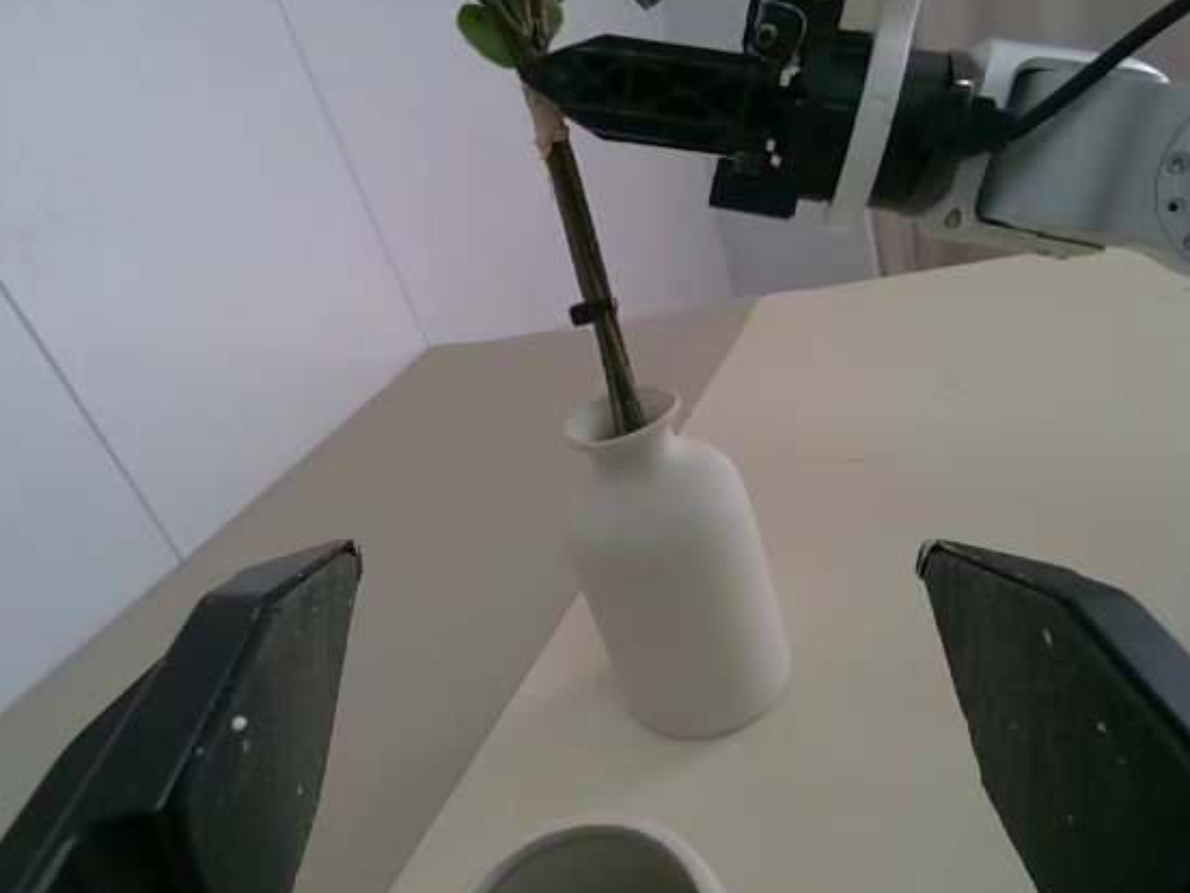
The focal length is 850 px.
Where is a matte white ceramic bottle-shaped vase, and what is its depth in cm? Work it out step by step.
Pixel: (667, 548)
Endpoints: (583, 589), (759, 540)
Span in pixels = √((759 - 583)² + (589 - 540)²) = 183 px
Physical span ≈ 7.5 cm
Distance from the camera = focal length × physical span / span in pixels = 850 × 7.5 / 183 = 34.8 cm
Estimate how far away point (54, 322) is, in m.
0.629
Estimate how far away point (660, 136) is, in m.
0.259
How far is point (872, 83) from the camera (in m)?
0.245
